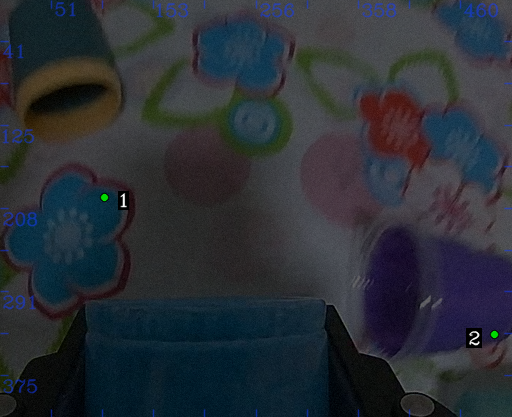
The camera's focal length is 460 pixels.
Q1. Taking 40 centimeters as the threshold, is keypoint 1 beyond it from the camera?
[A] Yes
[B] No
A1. B

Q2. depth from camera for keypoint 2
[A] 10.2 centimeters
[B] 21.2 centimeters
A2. B

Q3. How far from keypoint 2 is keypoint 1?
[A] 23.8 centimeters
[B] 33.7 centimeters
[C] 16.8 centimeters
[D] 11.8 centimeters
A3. A

